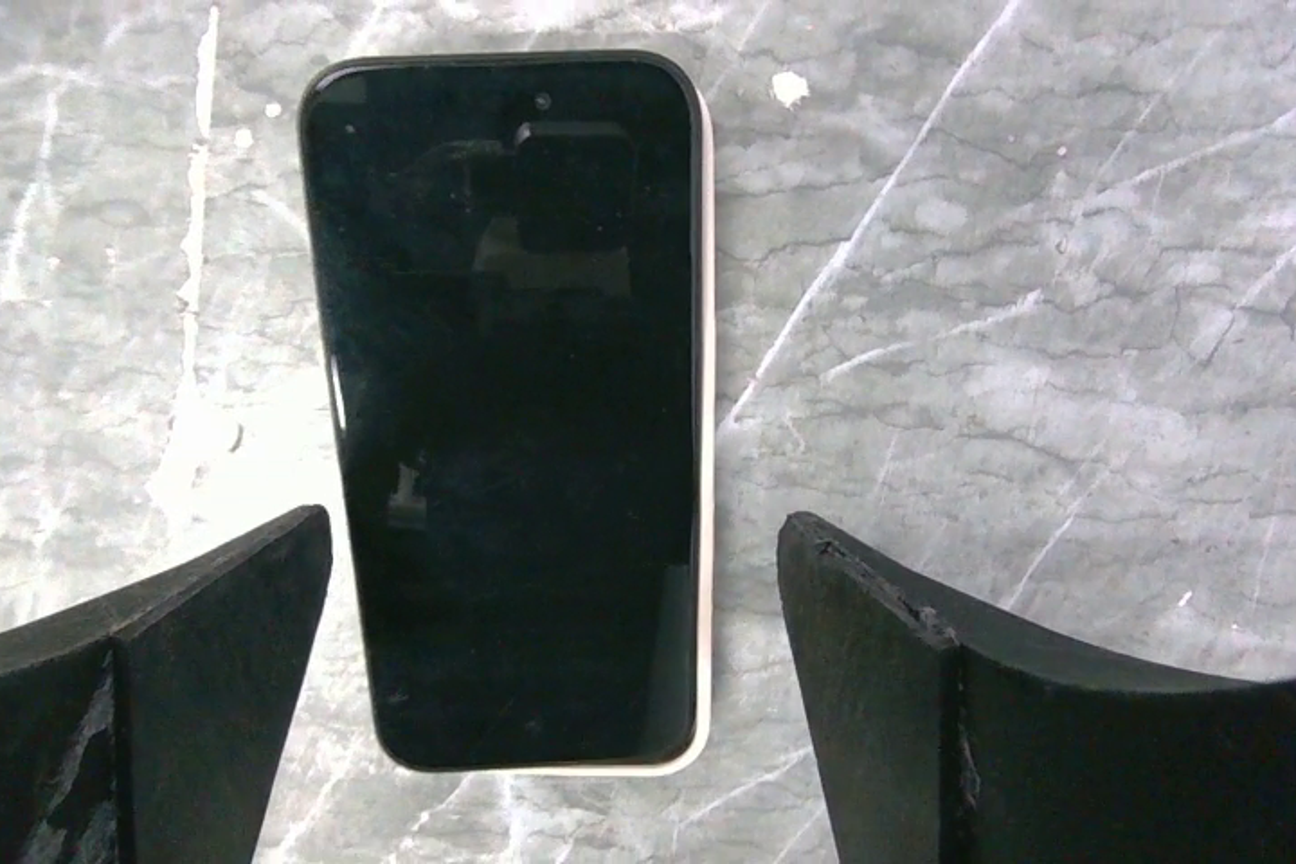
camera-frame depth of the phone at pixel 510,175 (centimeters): 13.9
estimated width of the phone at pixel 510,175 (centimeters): 7.3
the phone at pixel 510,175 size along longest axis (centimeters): 14.4
